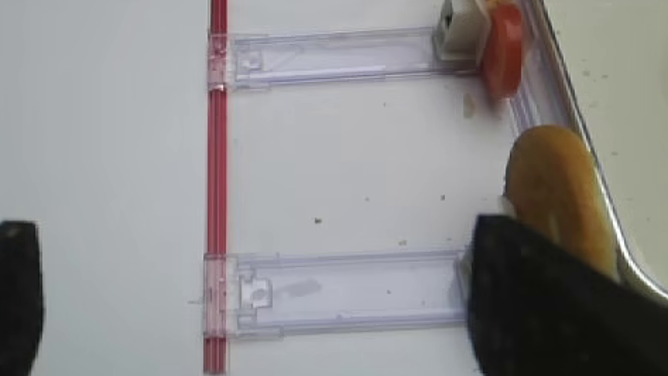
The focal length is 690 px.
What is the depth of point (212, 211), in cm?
35.7
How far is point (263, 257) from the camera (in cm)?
34.1
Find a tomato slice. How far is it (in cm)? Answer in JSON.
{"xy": [502, 57], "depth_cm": 33.8}
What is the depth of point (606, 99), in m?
0.374
